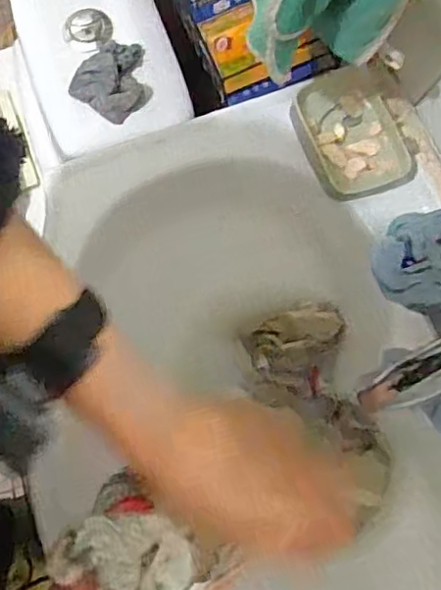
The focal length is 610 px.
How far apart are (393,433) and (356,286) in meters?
0.153

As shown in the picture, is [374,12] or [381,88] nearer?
[374,12]

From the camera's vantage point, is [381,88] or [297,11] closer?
[297,11]

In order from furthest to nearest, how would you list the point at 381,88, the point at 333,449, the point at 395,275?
1. the point at 333,449
2. the point at 381,88
3. the point at 395,275

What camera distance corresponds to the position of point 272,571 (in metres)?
0.668

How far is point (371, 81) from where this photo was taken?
63.5cm

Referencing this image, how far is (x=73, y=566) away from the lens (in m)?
0.355

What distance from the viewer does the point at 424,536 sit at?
2.158 ft

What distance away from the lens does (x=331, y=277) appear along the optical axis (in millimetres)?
715

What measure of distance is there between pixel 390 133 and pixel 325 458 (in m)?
0.344

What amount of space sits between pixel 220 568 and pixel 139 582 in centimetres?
5.9

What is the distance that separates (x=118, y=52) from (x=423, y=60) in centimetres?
36.3

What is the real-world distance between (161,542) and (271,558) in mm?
327

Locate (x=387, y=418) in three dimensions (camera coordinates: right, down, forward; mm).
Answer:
(167, 119, 703)

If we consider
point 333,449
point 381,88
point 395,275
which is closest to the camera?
point 395,275

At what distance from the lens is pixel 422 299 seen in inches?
14.20

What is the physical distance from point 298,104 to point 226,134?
78 millimetres

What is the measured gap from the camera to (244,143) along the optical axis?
629 millimetres

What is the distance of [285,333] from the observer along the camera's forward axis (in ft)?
2.349

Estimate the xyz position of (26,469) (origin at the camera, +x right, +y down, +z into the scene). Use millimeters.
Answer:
(-110, 94, 348)

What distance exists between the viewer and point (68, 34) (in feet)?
2.574

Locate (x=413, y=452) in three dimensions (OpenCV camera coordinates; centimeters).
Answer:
(18.5, 14.7, 68.6)
